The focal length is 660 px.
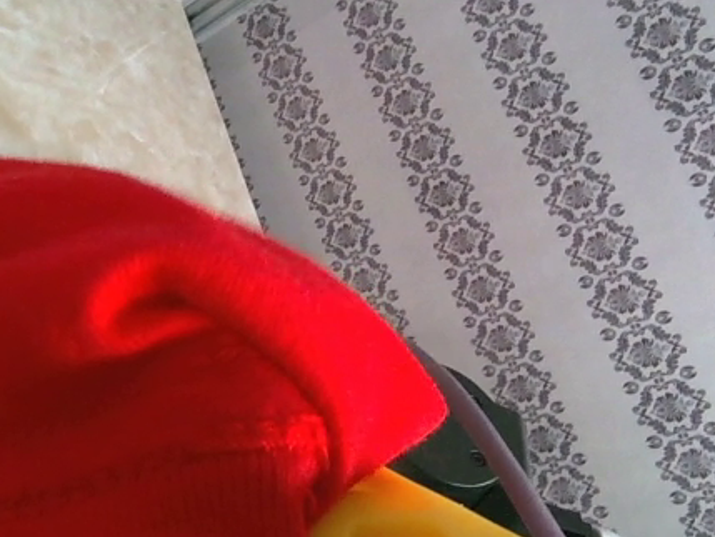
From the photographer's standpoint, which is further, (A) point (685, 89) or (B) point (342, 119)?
(B) point (342, 119)

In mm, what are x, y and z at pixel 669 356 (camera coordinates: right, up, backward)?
(313, -88, -698)

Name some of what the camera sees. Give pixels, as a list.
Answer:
- t-shirt [17,392]

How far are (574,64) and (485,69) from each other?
0.304 ft

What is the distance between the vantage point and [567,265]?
73.0cm

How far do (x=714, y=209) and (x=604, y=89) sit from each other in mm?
160

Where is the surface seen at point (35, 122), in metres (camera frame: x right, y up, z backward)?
(-0.265, 0.120, -0.513)

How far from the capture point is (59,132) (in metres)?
0.53

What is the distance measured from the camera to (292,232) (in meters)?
0.85

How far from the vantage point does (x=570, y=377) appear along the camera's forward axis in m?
0.74

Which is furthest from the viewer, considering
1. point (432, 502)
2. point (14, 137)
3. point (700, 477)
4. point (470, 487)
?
point (700, 477)

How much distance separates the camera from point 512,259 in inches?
29.63

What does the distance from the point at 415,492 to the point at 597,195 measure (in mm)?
686

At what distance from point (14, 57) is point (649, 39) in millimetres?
605

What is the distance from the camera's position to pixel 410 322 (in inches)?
31.61

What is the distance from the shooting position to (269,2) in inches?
33.28

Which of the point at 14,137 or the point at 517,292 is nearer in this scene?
the point at 14,137

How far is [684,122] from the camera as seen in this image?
0.68 meters
